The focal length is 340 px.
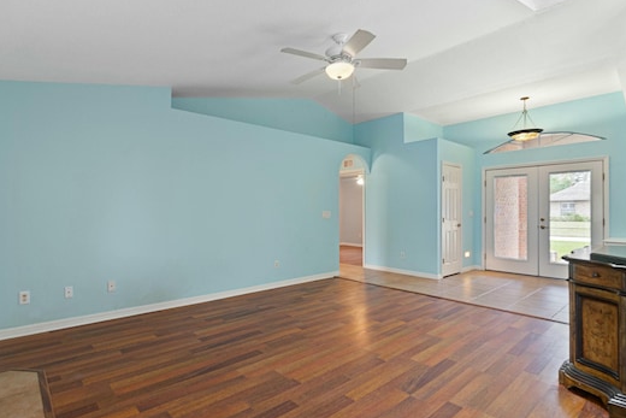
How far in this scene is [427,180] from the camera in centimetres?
642

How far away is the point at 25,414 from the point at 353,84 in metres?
5.78

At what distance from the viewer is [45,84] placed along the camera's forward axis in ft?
10.9

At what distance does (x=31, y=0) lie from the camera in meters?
2.14

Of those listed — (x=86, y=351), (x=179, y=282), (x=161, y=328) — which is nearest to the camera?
(x=86, y=351)

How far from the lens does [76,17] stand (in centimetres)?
241

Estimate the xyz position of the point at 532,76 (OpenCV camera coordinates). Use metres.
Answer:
(3.08, -1.87, 5.13)

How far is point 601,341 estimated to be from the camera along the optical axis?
2.40 metres

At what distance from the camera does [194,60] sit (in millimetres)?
3573

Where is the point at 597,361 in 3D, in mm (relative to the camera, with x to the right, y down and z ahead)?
(1882, 1024, 2411)

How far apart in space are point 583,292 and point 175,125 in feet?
14.4

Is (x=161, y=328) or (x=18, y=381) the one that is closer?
(x=18, y=381)

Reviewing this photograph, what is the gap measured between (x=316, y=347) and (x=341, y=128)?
526cm

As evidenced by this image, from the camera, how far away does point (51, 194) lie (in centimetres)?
335

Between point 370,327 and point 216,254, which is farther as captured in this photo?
point 216,254

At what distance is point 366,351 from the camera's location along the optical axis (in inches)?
121

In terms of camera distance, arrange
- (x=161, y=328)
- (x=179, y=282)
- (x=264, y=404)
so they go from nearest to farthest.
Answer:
(x=264, y=404), (x=161, y=328), (x=179, y=282)

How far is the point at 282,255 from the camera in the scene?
18.2ft

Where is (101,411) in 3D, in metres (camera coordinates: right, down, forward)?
(-1.35, 1.29, 2.01)

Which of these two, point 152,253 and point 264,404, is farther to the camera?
point 152,253

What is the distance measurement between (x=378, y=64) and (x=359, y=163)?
377 centimetres

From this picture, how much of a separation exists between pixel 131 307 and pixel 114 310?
18cm

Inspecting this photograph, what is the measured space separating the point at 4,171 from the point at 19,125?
1.60 feet
